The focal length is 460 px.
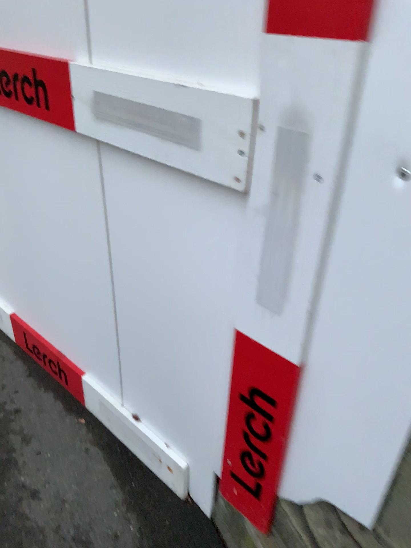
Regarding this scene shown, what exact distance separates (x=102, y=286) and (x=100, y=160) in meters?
0.37

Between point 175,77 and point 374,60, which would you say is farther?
point 175,77

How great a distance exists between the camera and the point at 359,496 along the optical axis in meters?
0.81

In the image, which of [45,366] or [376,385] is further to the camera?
[45,366]

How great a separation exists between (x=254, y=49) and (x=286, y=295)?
0.37 metres

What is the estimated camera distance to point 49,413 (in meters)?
1.60

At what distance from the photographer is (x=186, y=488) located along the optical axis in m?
1.33

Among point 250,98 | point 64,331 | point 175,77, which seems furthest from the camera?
point 64,331

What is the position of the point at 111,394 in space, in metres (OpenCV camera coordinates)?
(-0.30, 0.41, 1.48)

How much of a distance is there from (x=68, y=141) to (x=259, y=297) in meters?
0.65

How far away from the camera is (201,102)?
0.74 metres

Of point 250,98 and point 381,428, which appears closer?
point 250,98

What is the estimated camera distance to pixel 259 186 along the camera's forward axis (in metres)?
0.72

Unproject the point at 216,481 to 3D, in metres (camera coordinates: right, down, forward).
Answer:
(0.03, 0.55, 1.17)

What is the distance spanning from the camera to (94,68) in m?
0.90

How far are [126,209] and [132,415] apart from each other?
71cm

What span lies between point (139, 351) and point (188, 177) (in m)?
0.57

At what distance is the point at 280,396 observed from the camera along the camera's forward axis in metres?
0.84

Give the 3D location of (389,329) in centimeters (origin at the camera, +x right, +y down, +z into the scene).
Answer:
(27, 9, 66)

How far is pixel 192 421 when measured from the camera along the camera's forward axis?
45.6 inches

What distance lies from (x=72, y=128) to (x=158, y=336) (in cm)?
53

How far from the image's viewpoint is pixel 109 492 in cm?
134

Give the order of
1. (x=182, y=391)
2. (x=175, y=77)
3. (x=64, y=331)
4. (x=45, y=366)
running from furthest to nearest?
1. (x=45, y=366)
2. (x=64, y=331)
3. (x=182, y=391)
4. (x=175, y=77)
